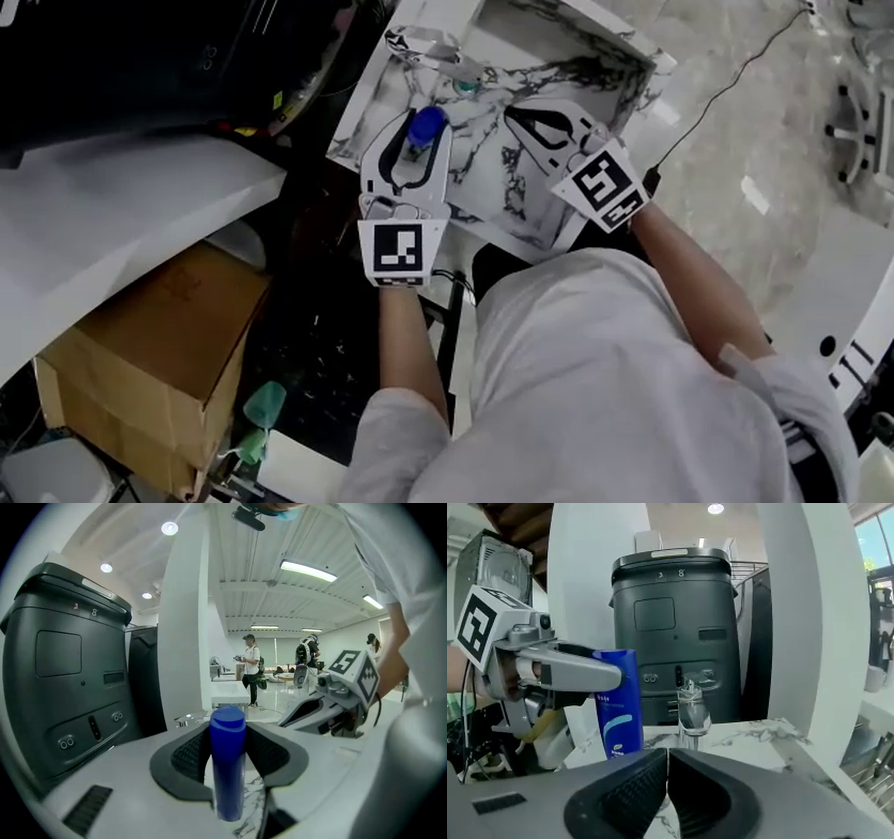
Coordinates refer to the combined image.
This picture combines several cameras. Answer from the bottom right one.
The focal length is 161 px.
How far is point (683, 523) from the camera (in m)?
3.875
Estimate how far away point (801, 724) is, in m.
0.358
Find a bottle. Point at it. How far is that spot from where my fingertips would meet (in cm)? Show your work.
Where the fingertips would meet: pixel (657, 747), depth ≈ 10.7 cm
Bottle: pixel (619, 706), depth ≈ 15.7 cm
Ahead = object depth - fingertip depth = 15.7 - 10.7 = 5.0 cm
Right of the fingertips ≈ -4.1 cm
Down from the fingertips ≈ -1.8 cm
Straight-line distance = √(ahead² + right² + down²) = √(5.0² + (-4.1)² + (-1.8)²) = 6.7 cm
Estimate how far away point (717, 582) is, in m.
0.582
